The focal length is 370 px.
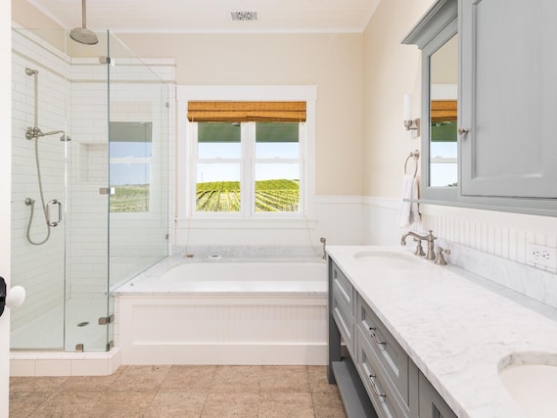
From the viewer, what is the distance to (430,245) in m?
1.90

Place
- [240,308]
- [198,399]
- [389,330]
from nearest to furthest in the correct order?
[389,330]
[198,399]
[240,308]

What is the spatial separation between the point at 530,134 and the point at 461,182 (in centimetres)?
40

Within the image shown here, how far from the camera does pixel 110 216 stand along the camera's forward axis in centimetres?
260

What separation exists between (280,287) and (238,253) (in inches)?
44.3

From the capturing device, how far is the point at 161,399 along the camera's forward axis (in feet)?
6.94

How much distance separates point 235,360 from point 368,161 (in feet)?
6.76

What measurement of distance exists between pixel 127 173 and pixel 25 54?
1.03 metres

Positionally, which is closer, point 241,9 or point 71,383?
point 71,383

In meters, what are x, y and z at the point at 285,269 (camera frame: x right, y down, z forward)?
(0.06, 0.55, 3.37)

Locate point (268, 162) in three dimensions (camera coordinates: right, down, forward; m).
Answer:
(-0.10, -0.47, 3.70)

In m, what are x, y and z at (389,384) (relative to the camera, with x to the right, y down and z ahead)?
(0.33, 0.52, 1.10)

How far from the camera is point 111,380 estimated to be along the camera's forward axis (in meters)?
2.33

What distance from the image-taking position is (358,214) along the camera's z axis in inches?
143

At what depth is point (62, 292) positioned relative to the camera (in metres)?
2.61

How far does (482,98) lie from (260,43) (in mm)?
2723

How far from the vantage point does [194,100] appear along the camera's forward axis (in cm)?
358

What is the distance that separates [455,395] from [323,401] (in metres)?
1.63

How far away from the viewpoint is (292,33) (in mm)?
3563

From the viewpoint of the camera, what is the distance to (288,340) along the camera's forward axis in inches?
99.5

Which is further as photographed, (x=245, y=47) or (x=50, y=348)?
(x=245, y=47)

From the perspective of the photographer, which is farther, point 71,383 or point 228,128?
point 228,128

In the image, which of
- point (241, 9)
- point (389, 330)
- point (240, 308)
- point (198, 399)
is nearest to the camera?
point (389, 330)
